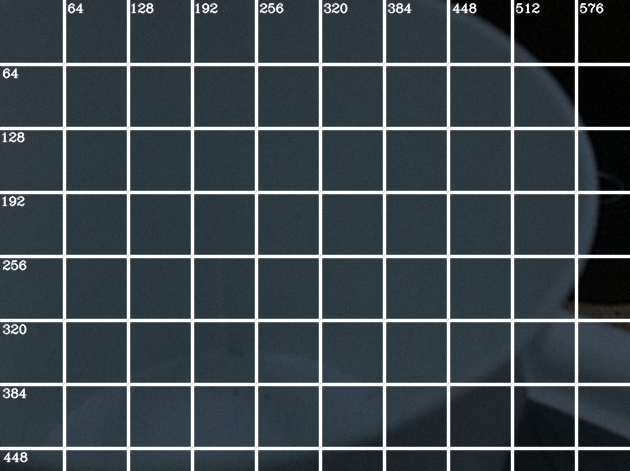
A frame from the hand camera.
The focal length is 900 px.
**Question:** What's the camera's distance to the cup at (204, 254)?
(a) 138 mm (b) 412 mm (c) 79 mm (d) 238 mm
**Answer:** a

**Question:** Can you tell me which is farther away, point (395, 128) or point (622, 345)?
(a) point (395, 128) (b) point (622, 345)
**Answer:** b

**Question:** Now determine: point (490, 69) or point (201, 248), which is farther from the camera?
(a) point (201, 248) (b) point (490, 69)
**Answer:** a

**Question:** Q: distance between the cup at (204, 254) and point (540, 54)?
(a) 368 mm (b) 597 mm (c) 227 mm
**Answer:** a

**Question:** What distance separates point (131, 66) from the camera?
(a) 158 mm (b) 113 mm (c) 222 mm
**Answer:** b

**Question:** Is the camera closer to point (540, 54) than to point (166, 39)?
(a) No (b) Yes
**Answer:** a

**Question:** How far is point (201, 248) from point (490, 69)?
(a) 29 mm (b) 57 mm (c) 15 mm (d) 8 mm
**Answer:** b

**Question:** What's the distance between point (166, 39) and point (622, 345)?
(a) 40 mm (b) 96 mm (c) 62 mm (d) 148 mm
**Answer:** b

